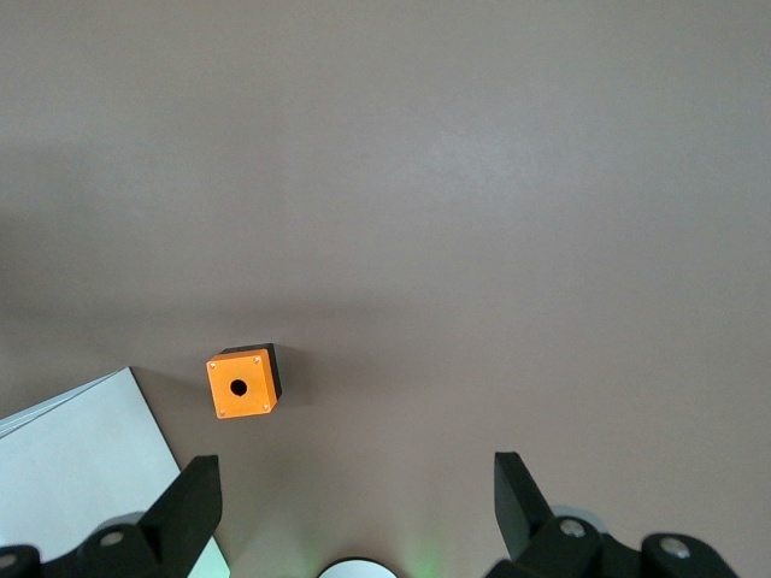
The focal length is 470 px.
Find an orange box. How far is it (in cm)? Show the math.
Position in the image: (245, 382)
Edge pixels: (211, 387), (278, 375)
Span in the image = √((278 - 211)² + (387 - 375)²) = 68 px
True span ≈ 8.4 cm
Depth = focal length · true span / span in the image = 470 · 8.4 / 68 = 58.1 cm
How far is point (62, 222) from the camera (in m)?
0.622
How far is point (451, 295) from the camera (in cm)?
62.4
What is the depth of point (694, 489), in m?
0.658
